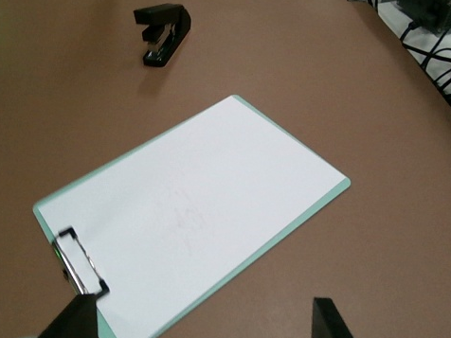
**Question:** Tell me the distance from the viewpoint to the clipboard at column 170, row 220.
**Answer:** 407 mm

